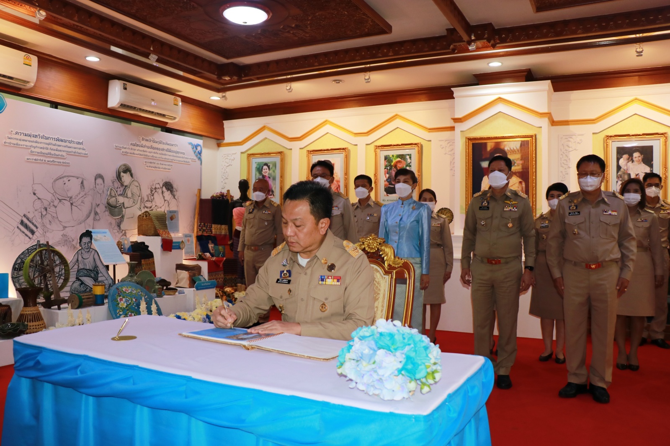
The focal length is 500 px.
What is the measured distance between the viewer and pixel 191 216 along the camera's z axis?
350 inches

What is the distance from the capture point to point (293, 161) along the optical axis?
8.91m

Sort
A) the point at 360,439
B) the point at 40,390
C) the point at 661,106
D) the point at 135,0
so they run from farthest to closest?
the point at 661,106 > the point at 135,0 > the point at 40,390 > the point at 360,439

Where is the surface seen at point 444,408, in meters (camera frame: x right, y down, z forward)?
(0.30, 0.51, 1.38)

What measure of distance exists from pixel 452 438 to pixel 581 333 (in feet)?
9.15

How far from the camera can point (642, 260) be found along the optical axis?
195 inches

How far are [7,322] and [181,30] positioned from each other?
3677mm

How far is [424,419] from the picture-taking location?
4.17 ft

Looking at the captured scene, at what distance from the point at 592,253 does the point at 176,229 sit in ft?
21.6

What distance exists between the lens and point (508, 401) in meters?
3.80

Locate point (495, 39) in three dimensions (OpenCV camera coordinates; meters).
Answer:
(1.89, -2.17, 5.95)

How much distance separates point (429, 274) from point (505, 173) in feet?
5.61

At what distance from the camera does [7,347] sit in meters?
4.56

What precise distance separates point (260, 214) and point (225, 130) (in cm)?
378

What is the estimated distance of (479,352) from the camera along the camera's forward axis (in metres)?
4.34

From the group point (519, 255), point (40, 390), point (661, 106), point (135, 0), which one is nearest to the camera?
point (40, 390)

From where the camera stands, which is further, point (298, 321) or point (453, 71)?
point (453, 71)

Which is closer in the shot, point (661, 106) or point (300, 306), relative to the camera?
point (300, 306)

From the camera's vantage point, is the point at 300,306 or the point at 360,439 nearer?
the point at 360,439

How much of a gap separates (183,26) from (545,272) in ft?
15.8

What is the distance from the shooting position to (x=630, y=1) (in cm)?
514

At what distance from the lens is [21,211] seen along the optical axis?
20.8 ft

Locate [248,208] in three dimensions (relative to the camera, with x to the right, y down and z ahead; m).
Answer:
(-1.13, -0.19, 6.59)
